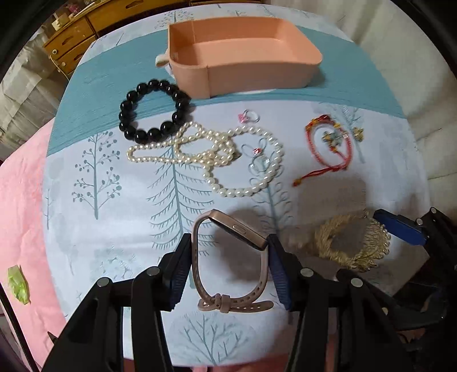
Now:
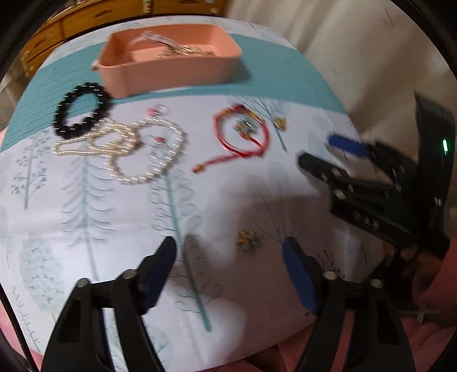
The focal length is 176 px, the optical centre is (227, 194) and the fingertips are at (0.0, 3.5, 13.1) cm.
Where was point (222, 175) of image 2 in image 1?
[317, 189]
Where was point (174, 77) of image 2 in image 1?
[260, 81]
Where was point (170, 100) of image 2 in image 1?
[255, 104]
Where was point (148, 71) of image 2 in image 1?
[232, 72]
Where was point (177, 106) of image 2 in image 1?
[265, 112]
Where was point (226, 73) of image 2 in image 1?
[307, 77]
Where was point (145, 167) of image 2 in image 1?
[248, 179]
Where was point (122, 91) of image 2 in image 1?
[204, 92]
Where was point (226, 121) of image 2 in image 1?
[315, 132]
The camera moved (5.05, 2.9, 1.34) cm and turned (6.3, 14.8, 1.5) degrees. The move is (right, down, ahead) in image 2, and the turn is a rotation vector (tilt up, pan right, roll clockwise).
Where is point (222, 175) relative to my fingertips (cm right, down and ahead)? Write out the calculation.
Same point in image 1: (317, 189)
Lens distortion: too large to triangulate
Depth ≈ 16.3 cm
Right of the camera = (x - centre x) * depth / focal length = (222 - 227) * 16.3 / 176 = -0.5 cm
Down from the camera = (y - centre y) * depth / focal length = (175 - 194) * 16.3 / 176 = -1.8 cm
From the fingertips = (right, down, depth) - fingertips = (-0.5, -1.8, 16.3) - (0.0, 3.5, 13.1) = (-0.5, -5.3, 3.2) cm
Would the fingertips close on that exact spot? no
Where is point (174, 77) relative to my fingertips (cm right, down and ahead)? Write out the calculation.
Same point in image 1: (260, 81)
Lens distortion: too large to triangulate
Depth ≈ 16.4 cm
Right of the camera ≈ -6.1 cm
Down from the camera ≈ -13.4 cm
From the fingertips = (right, down, depth) - fingertips = (-6.1, -13.4, 16.4) - (0.0, 3.5, 13.1) = (-6.1, -16.9, 3.3) cm
Would the fingertips close on that exact spot? no
